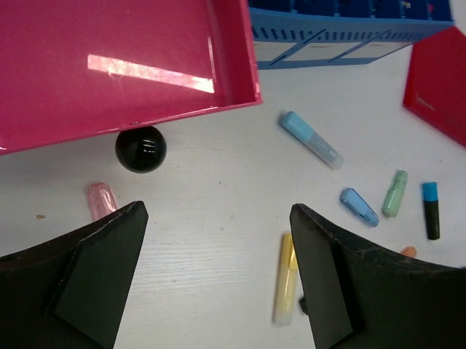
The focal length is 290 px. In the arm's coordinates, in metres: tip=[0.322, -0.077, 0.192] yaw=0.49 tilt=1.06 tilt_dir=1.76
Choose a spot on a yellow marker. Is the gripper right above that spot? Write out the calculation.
Yellow marker: pixel (288, 265)
Going straight down, the gripper lands at: (147, 206)
Offset right in the picture ≈ 0.177 m
Offset up in the picture ≈ -0.075 m
Picture right, in the arm's axes = (cos(yaw), sin(yaw)) = (cos(0.49), sin(0.49)) = (0.882, 0.471)
Picture up, in the arm's axes = (-sin(yaw), cos(yaw)) = (-0.471, 0.882)
Move = offset right × picture right + offset up × picture up = 0.177 × (0.882, 0.471) + (-0.075) × (-0.471, 0.882) = (0.191, 0.017) m
Target = tip + move = (0.322, -0.077) + (0.191, 0.017) = (0.513, -0.060) m
Length of the move = √(0.191² + 0.017²) = 0.192 m
Lined up (within 0.02 m)? 0.192 ≥ 0.02, so no
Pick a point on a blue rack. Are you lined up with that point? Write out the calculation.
Blue rack: pixel (298, 33)
Going straight down, the gripper lands at: (147, 206)
Offset right in the picture ≈ 0.118 m
Offset up in the picture ≈ 0.170 m
Picture right, in the arm's axes = (cos(yaw), sin(yaw)) = (cos(0.49), sin(0.49)) = (0.882, 0.471)
Picture up, in the arm's axes = (-sin(yaw), cos(yaw)) = (-0.471, 0.882)
Move = offset right × picture right + offset up × picture up = 0.118 × (0.882, 0.471) + 0.170 × (-0.471, 0.882) = (0.024, 0.206) m
Target = tip + move = (0.322, -0.077) + (0.024, 0.206) = (0.346, 0.129) m
Length of the move = √(0.024² + 0.206²) = 0.207 m
Lined up (within 0.02 m)? 0.207 ≥ 0.02, so no
